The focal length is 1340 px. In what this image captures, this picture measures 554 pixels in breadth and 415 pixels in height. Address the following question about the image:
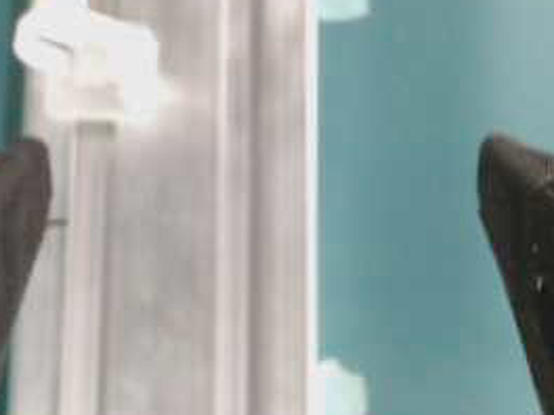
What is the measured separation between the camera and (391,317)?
0.295 meters

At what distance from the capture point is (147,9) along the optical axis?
288 mm

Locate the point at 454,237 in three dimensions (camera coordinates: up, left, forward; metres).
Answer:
(-0.007, -0.039, 0.298)

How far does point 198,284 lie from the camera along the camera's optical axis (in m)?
0.276

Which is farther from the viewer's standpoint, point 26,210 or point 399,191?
point 399,191

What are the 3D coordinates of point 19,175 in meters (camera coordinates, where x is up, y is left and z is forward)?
(0.003, 0.027, 0.139)

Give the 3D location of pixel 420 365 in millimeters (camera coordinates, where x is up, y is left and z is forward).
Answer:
(-34, -31, 293)

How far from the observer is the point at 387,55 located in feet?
1.004

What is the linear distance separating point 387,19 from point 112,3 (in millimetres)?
64

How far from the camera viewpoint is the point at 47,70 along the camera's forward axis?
0.263m

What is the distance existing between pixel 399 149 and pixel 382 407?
57 millimetres

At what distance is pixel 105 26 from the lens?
253 mm

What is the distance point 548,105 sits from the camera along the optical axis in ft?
0.994

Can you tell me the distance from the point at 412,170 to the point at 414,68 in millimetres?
24

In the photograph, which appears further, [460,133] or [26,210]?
[460,133]

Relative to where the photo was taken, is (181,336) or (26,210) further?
(181,336)

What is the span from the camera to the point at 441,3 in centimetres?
30.8

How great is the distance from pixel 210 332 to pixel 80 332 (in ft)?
0.087

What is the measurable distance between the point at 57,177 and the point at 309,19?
0.207 ft

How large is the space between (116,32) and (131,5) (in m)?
0.032

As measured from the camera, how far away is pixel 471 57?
30.6 centimetres
